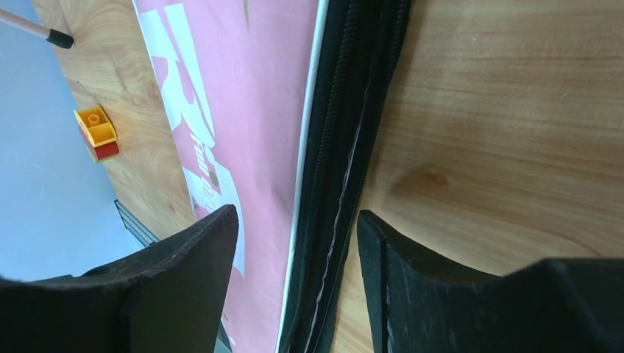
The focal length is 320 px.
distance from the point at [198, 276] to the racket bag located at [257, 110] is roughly 0.076 m
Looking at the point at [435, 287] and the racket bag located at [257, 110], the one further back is the racket bag located at [257, 110].
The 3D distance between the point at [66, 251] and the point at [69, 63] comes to 0.408 m.
